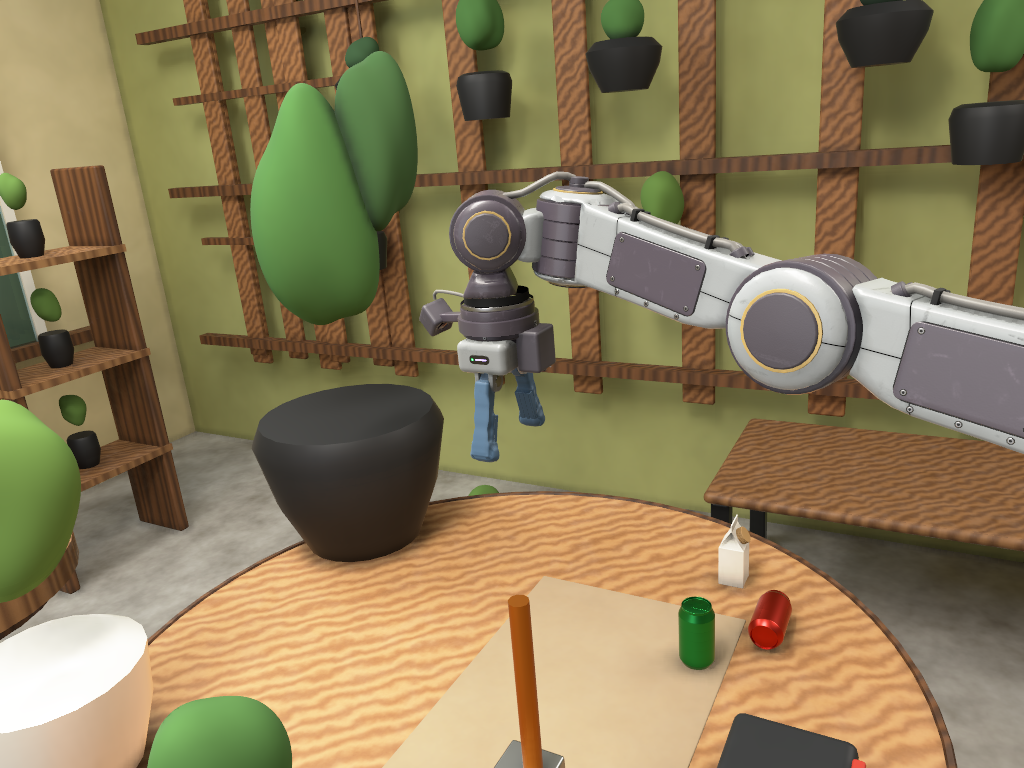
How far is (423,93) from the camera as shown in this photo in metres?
3.414

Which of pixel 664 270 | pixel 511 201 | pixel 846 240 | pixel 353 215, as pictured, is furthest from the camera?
pixel 846 240

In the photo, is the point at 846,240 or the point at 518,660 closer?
the point at 518,660

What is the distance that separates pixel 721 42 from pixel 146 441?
2.924 m

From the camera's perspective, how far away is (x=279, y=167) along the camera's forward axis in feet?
4.781

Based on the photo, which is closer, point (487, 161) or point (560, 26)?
point (560, 26)

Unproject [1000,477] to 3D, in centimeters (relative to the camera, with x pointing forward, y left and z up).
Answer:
(240.1, -150.7, -28.8)

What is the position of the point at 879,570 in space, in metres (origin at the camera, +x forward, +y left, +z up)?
(2.883, -1.361, -0.691)

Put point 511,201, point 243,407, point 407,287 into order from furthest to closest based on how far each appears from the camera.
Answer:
point 243,407
point 407,287
point 511,201

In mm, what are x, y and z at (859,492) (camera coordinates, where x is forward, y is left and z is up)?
(2382, -1063, -332)

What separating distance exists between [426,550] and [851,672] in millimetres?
870

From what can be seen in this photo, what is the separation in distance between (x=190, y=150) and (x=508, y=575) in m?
3.523

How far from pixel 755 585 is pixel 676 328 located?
1840 millimetres

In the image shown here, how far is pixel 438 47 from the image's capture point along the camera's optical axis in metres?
3.312

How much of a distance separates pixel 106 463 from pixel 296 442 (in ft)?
7.343

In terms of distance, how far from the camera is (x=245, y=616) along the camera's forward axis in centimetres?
152.1

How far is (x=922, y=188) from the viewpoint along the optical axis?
103.77 inches

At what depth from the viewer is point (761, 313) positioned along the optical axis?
1.634 feet

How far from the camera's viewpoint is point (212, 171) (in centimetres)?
415.5

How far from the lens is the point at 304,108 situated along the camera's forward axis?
1.473 meters

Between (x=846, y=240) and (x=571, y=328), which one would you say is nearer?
(x=846, y=240)

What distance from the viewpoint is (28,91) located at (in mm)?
3872

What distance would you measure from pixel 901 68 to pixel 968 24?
8.33 inches
